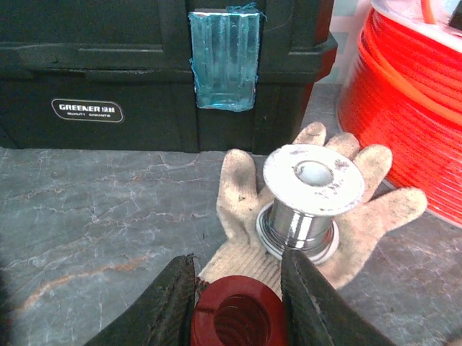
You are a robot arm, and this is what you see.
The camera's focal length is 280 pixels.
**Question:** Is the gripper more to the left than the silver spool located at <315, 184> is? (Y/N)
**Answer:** Y.

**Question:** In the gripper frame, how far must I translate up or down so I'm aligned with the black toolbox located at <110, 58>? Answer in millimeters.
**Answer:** Up 56 millimeters.

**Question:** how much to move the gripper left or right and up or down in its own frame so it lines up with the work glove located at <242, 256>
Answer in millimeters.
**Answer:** Right 7 millimeters, down 63 millimeters.

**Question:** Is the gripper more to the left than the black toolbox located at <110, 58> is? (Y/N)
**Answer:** N.

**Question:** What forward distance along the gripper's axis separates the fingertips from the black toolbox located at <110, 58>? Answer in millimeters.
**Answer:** 140 millimeters.

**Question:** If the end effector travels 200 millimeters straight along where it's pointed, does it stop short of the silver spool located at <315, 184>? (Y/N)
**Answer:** N.

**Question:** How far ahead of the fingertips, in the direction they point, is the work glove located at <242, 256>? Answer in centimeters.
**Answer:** 7.2 centimeters.

